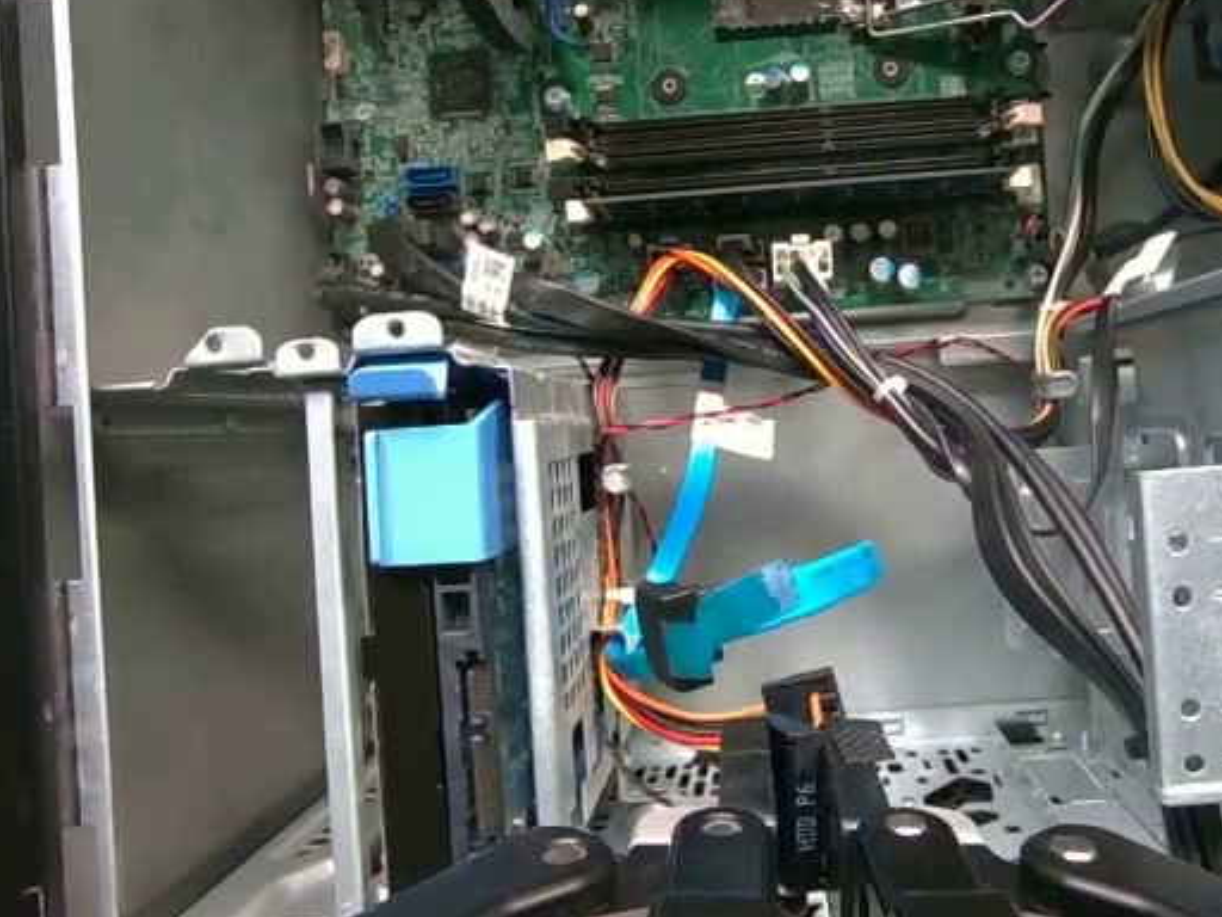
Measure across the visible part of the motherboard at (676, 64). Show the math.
True span ≈ 24.3 cm
Opposite edges: (325, 64), (1041, 64)
Span in pixels = 1041 - 325 = 716 px
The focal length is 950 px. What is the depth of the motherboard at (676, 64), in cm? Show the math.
Distance from the camera = focal length * true span / span in pixels = 950 * 24.3 / 716 = 32.2 cm
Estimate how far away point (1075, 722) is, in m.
0.32
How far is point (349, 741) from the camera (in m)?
0.18
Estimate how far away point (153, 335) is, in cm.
22.9
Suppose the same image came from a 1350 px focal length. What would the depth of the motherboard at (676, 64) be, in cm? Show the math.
Distance from the camera = focal length * true span / span in pixels = 1350 * 24.3 / 716 = 45.8 cm
